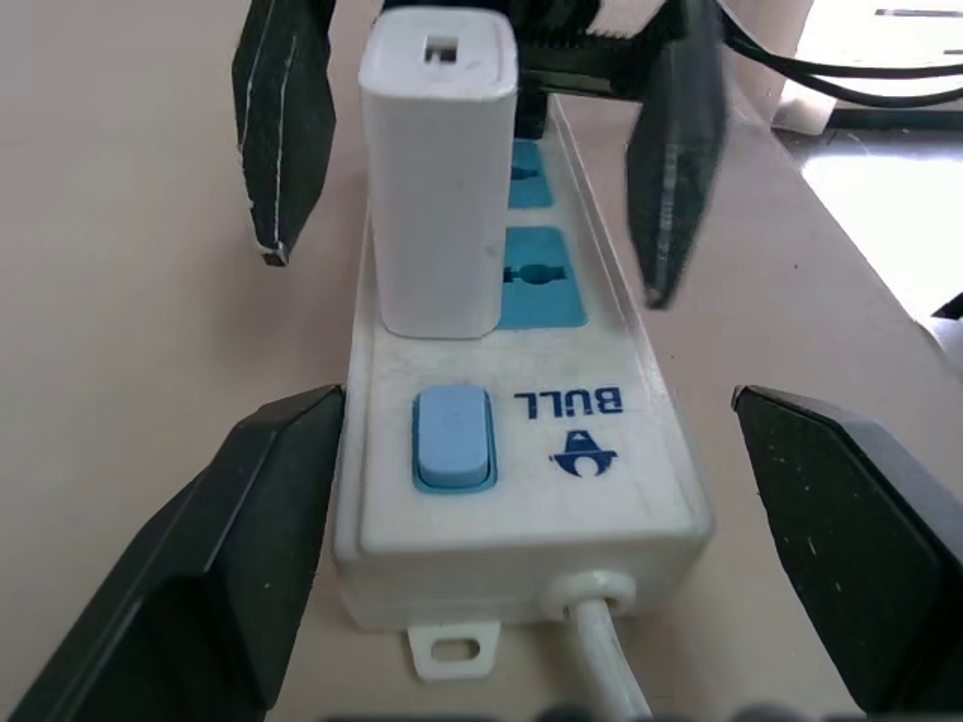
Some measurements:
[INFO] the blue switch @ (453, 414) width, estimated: 0.5 inches
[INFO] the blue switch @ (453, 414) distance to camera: 3.9 inches
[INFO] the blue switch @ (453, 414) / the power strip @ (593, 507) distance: 1.1 inches
